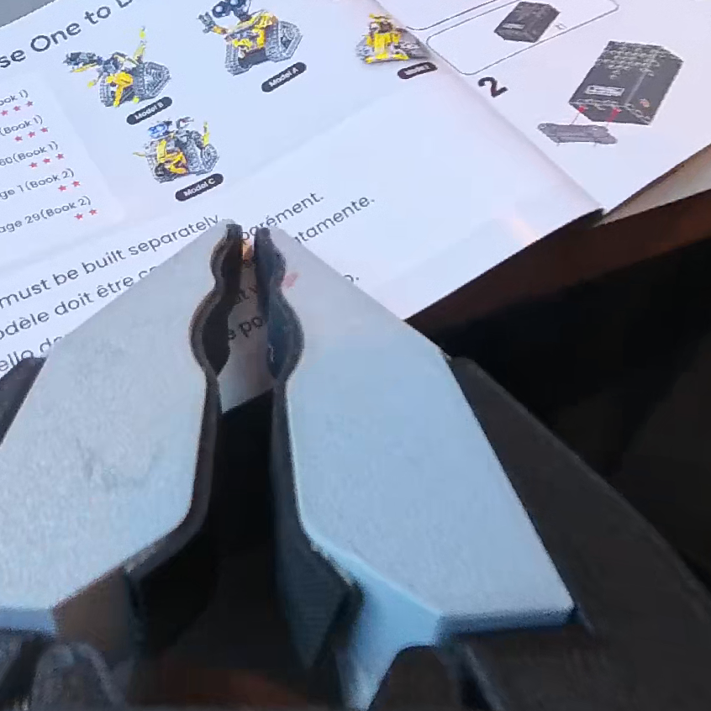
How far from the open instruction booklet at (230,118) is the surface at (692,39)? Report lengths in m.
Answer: 0.150
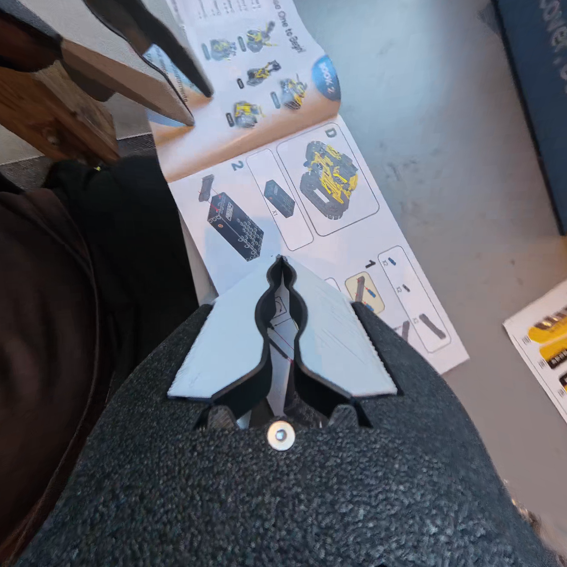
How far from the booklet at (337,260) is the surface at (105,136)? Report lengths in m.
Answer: 1.013
